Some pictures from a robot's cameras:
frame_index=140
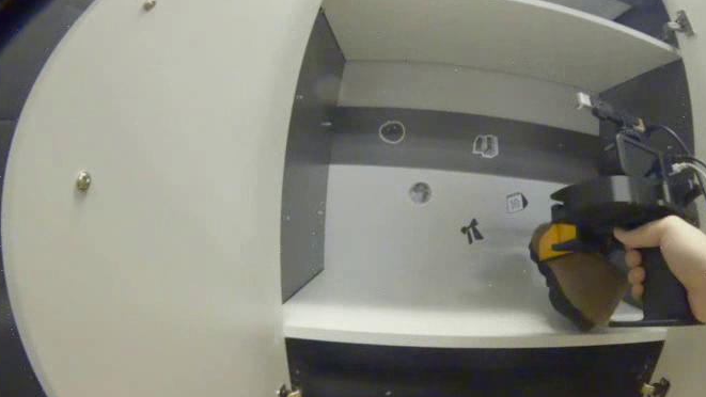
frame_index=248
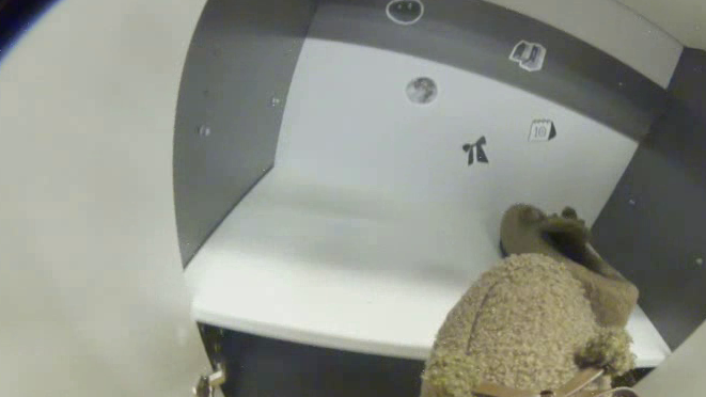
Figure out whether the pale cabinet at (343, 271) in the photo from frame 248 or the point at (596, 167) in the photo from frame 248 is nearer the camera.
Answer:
The pale cabinet at (343, 271) in the photo from frame 248
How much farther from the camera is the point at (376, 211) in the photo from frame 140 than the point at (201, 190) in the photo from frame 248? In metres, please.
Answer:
0.270 m
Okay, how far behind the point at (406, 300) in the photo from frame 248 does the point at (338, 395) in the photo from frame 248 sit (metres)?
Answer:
0.092 m
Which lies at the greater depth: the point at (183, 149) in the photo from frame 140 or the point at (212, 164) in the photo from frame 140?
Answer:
The point at (212, 164) in the photo from frame 140
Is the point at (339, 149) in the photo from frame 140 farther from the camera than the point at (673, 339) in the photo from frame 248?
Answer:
Yes
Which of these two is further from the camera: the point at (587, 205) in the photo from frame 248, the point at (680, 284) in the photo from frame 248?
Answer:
The point at (587, 205) in the photo from frame 248
